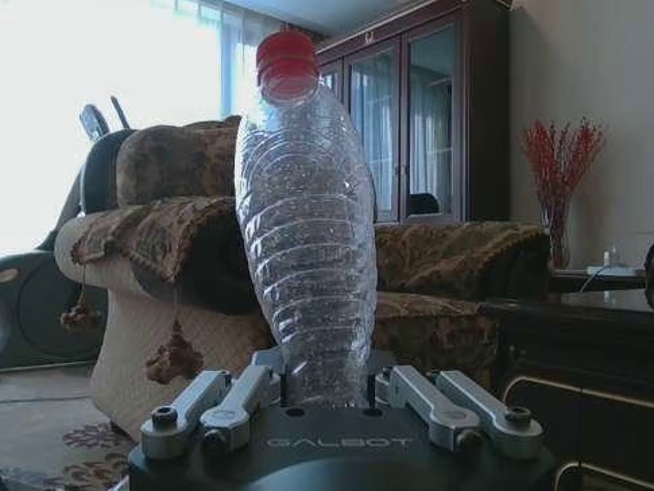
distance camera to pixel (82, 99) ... 123 in.
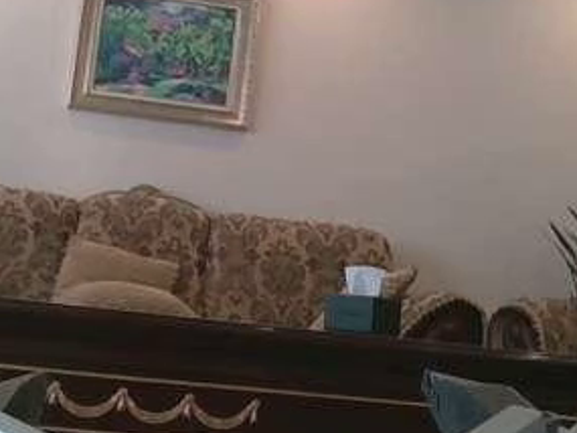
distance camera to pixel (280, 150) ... 143 in.
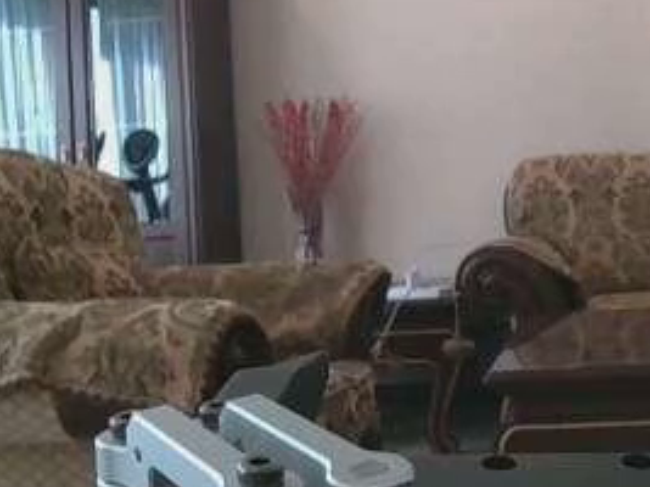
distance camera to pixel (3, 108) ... 159 in.
